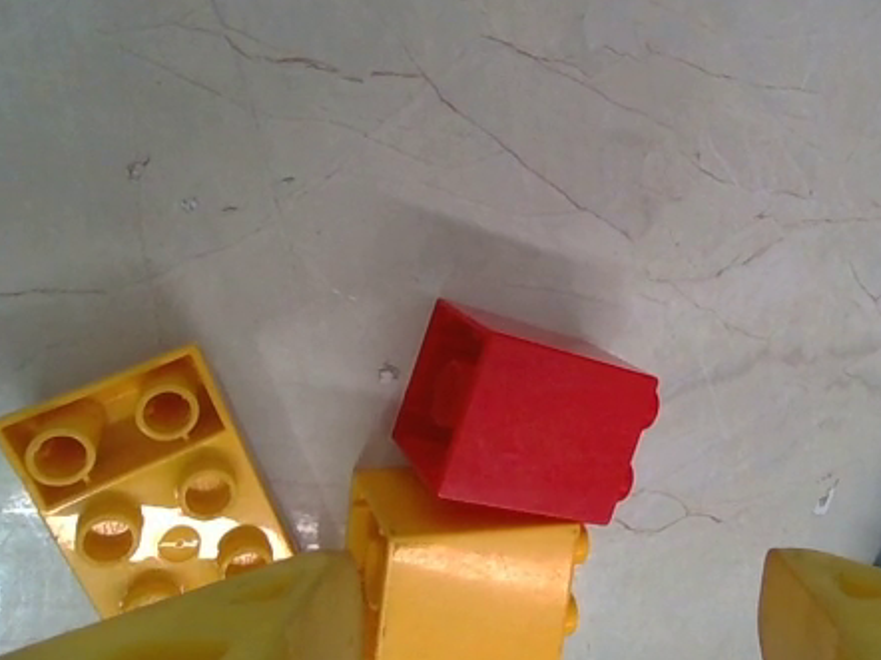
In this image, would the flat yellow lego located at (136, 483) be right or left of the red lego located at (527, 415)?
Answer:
Left.
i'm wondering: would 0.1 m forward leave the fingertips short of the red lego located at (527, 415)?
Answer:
No.
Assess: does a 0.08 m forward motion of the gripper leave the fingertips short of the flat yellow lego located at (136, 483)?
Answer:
No.
